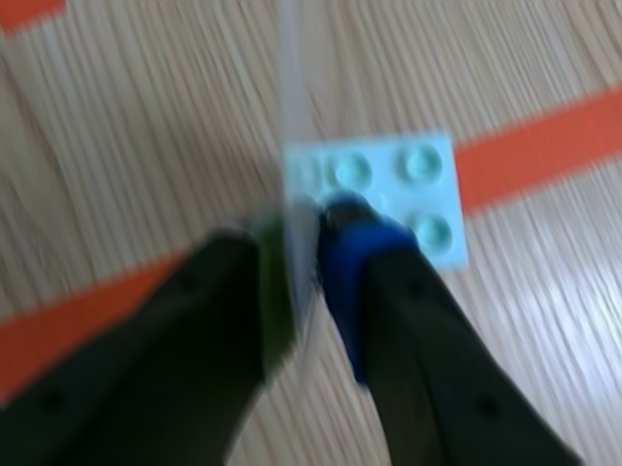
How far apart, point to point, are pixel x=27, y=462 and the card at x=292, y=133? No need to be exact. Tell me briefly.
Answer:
Best guess: 13 cm.
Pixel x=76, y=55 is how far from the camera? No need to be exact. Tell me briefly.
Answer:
Close to 19 cm.
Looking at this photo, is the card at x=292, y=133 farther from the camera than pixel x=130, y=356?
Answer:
Yes
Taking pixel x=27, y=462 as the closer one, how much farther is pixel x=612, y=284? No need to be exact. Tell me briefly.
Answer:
11 cm farther.
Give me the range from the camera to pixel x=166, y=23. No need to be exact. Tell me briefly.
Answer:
Its depth is about 18 cm.
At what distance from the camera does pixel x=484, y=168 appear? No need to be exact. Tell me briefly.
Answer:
That's 17 cm.
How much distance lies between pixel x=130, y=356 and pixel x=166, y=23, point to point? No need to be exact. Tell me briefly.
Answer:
I get 14 cm.
